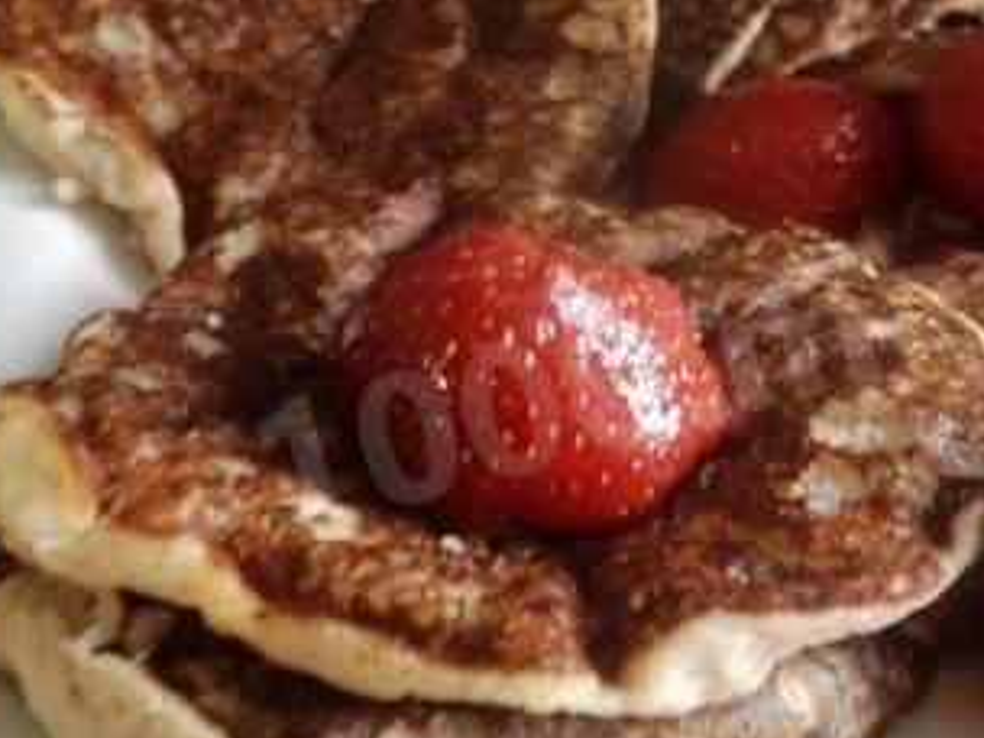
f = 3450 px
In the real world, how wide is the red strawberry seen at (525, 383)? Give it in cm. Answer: 3.2 centimeters
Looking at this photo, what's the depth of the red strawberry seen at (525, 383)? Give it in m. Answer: 0.276 meters
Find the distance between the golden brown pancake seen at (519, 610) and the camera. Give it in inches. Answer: 10.4 inches
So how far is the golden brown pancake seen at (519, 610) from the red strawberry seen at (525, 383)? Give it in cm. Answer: 2.1 centimeters
